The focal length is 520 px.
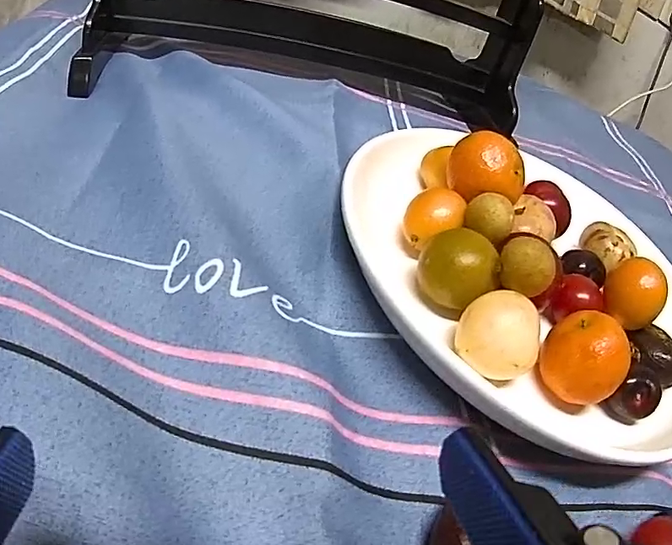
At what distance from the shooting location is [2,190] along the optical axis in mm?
216

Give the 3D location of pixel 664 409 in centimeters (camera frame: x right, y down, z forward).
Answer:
(18.7, 7.2, 23.9)

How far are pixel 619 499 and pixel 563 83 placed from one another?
1.084 meters

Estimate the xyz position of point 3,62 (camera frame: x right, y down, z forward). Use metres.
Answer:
(-0.238, -0.162, 0.305)

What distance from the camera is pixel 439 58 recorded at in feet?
1.370

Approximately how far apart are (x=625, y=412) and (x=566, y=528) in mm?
175

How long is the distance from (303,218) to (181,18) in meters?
0.227

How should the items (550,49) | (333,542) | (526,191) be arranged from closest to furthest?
(333,542)
(526,191)
(550,49)

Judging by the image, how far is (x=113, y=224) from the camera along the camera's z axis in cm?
22.8

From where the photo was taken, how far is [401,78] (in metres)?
0.425

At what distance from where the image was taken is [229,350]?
7.62 inches

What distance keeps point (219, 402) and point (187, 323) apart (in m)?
0.037

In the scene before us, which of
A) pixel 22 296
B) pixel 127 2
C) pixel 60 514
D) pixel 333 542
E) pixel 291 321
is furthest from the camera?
pixel 127 2

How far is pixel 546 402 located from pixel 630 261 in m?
0.092

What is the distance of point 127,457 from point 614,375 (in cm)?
20.1

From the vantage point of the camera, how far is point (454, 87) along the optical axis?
0.432 meters

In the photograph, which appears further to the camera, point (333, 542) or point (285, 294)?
point (285, 294)

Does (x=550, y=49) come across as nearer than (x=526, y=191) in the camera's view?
No

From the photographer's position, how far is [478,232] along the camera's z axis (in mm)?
248

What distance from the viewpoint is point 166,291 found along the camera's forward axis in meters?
0.207

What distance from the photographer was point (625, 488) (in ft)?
0.679

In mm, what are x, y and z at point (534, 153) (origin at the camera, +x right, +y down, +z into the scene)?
(184, -106, 441)

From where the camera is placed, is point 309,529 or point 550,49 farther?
point 550,49
